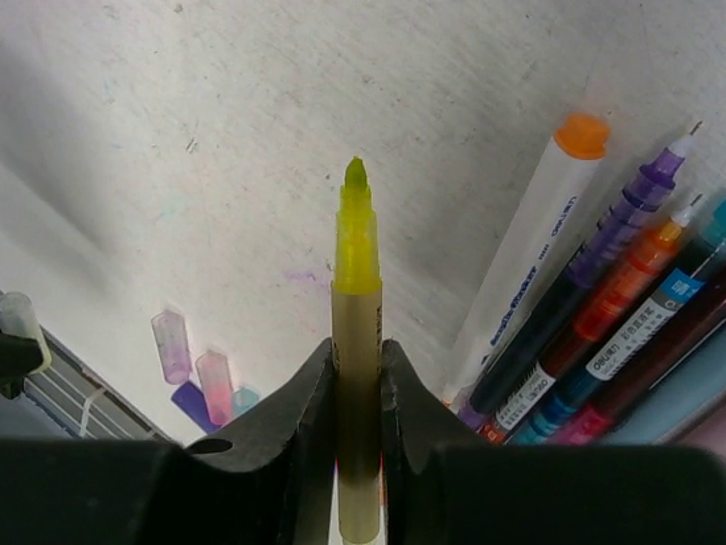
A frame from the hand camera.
how far away is pixel column 267, row 364 from the camera in this shot
A: 0.16 m B: 0.24 m C: 0.34 m
B
Depth of pixel column 275, row 255 from the viewer?
A: 0.20 m B: 0.44 m
A
Which lies at a shorter distance from the camera: pixel column 452, row 163 or pixel column 60, row 368?
A: pixel column 452, row 163 B: pixel column 60, row 368
A
How far is pixel column 583, row 332 from me, looking through this camera?
A: 0.02 m B: 0.08 m C: 0.14 m D: 0.04 m
C
Looking at this photo, what's the depth of pixel column 619, row 327?
A: 0.14 m B: 0.35 m C: 0.09 m D: 0.22 m
A
So how far away from us is pixel column 721, row 357 in this picture?
A: 0.13 m B: 0.26 m
A
Using depth, how far is pixel column 619, row 327 from pixel column 267, row 364?
A: 0.29 m B: 0.15 m C: 0.04 m D: 0.08 m
B
